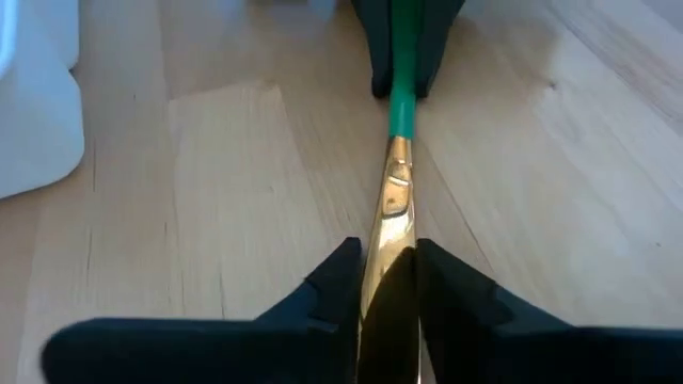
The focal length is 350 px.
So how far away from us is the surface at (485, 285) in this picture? 7.2 centimetres
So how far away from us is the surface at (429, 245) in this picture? 9.6 centimetres
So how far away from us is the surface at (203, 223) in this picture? 11.9 centimetres
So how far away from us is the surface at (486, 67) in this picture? 14.2 centimetres
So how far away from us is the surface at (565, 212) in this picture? 11.2 centimetres
